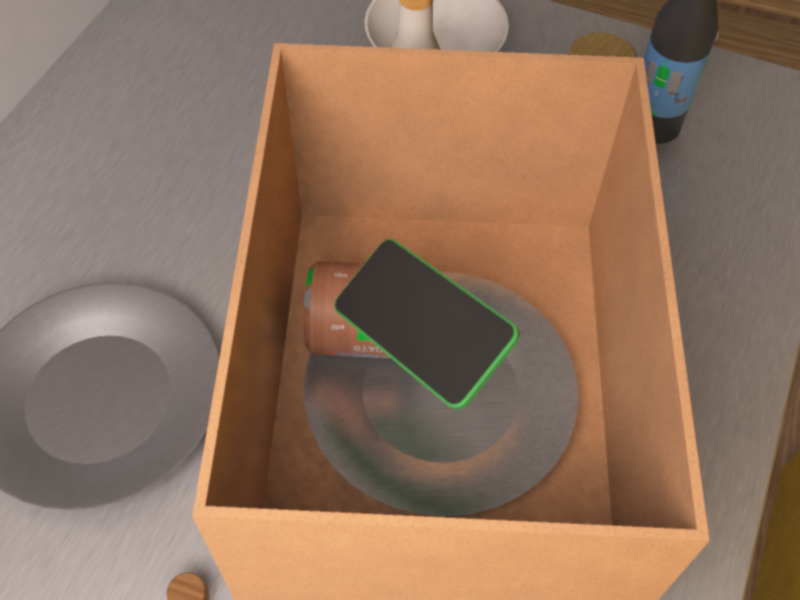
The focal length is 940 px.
In the comparison between the phone seen at (x=427, y=323) and the plate seen at (x=101, y=394), the closer to the camera is the phone.
The plate seen at (x=101, y=394) and the phone seen at (x=427, y=323) sit about 314 mm from each other.
From the lens, the spot at pixel (x=406, y=461) is about 793 mm away.
The depth of the spot at pixel (x=390, y=471) is 783 mm.
Seen from the camera, the spot at pixel (x=252, y=269) lies at a depth of 675 mm.
The depth of the spot at pixel (x=218, y=382) is 595 mm.
The distance from the camera to the spot at pixel (x=59, y=418) comes out to 817 mm.
